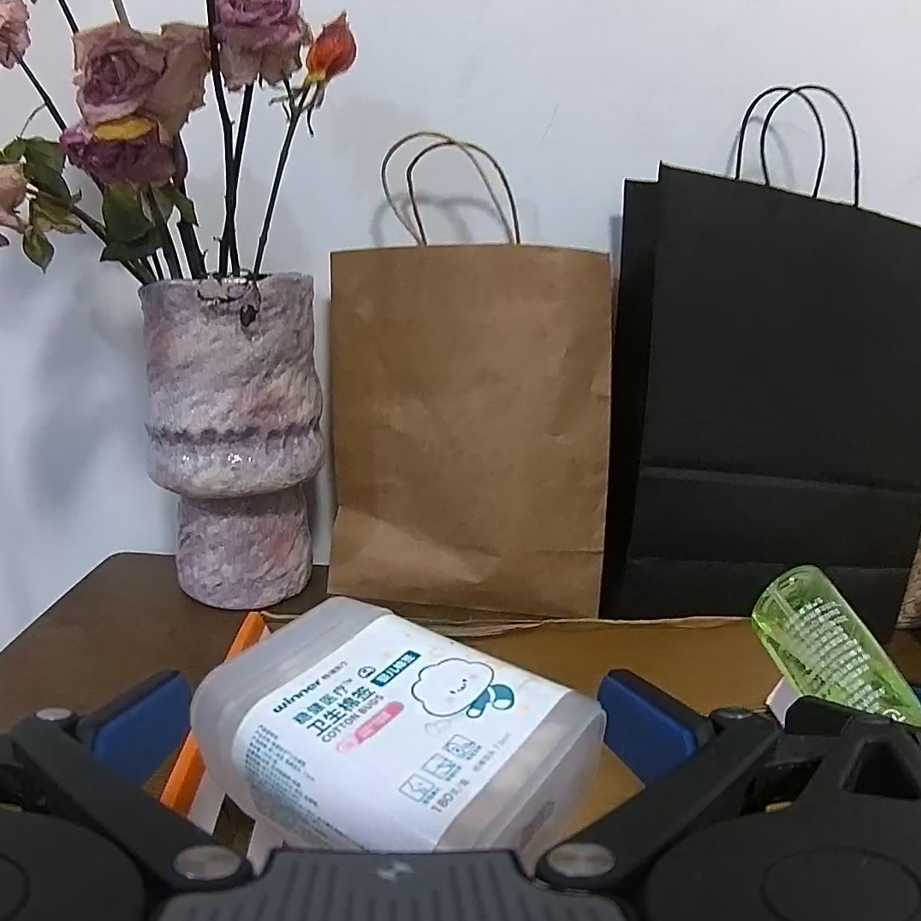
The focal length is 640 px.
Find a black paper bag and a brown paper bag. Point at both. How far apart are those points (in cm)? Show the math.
Black paper bag: pixel (779, 411), depth ≈ 37.2 cm
Brown paper bag: pixel (471, 428), depth ≈ 44.9 cm
Difference across the image ≈ 20.6 cm
Depth difference = 44.9 - 37.2 = 7.7 cm
Distance = √(difference across the image² + depth difference²) = √(20.6² + 7.7²) = 22.0 cm
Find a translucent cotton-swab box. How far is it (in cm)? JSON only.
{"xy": [402, 736], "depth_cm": 12.8}
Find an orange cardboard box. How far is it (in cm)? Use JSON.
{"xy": [185, 773], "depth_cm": 20.9}
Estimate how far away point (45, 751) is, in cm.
7.8
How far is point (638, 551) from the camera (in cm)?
41.5
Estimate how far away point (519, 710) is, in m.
0.132
